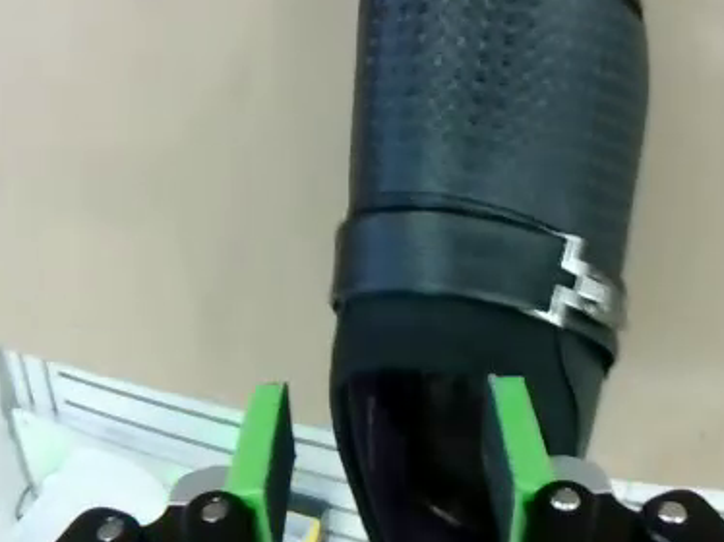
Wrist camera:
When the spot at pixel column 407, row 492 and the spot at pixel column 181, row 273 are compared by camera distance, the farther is the spot at pixel column 181, row 273.
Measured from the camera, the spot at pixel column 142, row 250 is 31 cm away.
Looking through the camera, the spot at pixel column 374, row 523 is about 19 cm away.
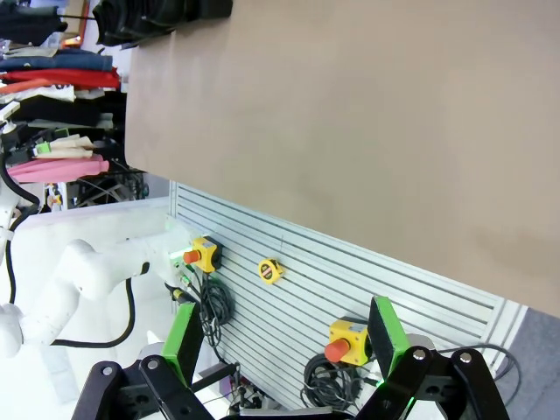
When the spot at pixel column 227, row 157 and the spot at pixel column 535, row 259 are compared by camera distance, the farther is the spot at pixel column 227, row 157.
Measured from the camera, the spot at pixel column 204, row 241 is 89 cm away.
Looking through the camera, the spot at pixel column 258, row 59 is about 51 cm away.
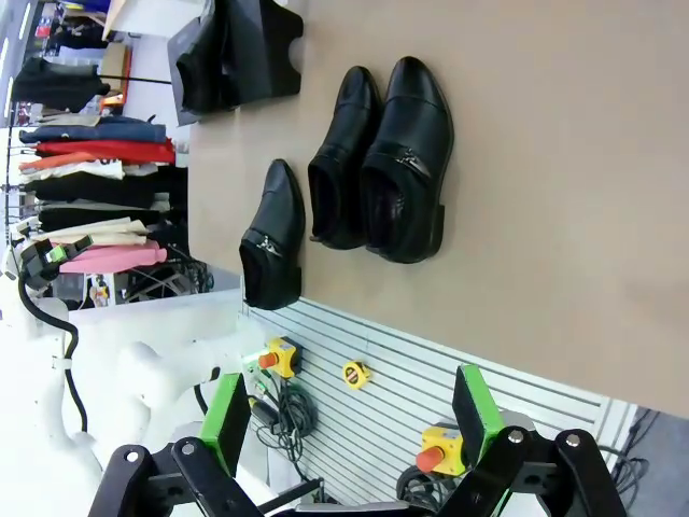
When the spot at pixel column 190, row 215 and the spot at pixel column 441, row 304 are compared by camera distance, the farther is the spot at pixel column 190, row 215.
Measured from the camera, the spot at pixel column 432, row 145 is 45 cm away.
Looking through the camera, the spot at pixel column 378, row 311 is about 59 cm away.
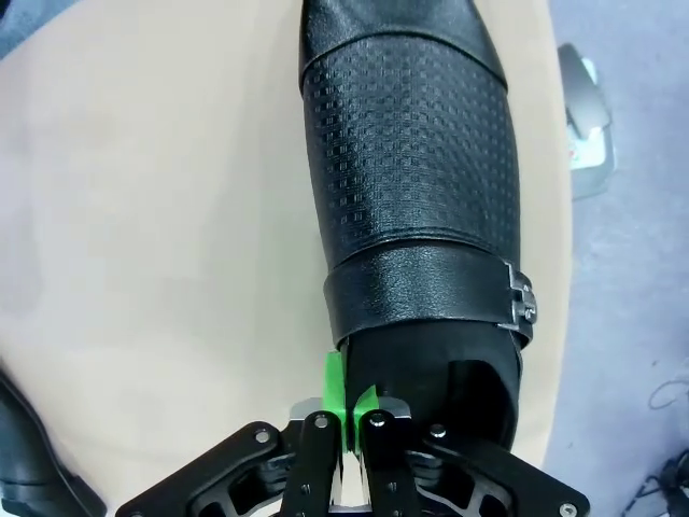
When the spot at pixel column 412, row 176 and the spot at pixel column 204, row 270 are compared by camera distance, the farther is the spot at pixel column 204, row 270.
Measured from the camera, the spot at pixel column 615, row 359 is 122 cm away.
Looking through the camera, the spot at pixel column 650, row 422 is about 135 cm away.
